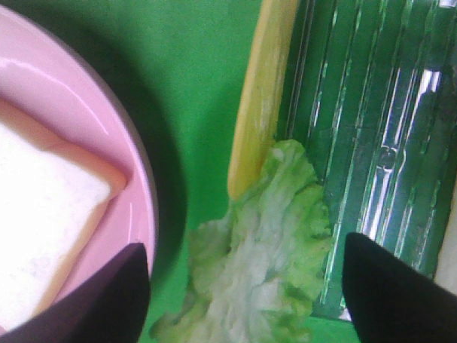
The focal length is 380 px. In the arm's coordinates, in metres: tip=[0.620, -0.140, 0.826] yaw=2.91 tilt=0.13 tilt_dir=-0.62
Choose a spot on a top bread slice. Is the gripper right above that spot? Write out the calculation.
Top bread slice: at (56, 188)
Spot straight below the gripper: (245, 230)
Offset right in the image ≈ -0.097 m
Offset up in the image ≈ -0.002 m
Image right, in the arm's axes = (cos(yaw), sin(yaw)) = (cos(2.91), sin(2.91)) = (-0.973, 0.230)
Image up, in the arm's axes = (-sin(yaw), cos(yaw)) = (-0.230, -0.973)
Move = offset right × image right + offset up × image up = -0.097 × (-0.973, 0.230) + (-0.002) × (-0.230, -0.973) = (0.095, -0.020) m
Goal = tip + move = (0.620, -0.140) + (0.095, -0.020) = (0.715, -0.160) m
Distance to move = √(0.095² + (-0.020)²) = 0.097 m
Lined up (within 0.02 m)? 0.097 ≥ 0.02, so no
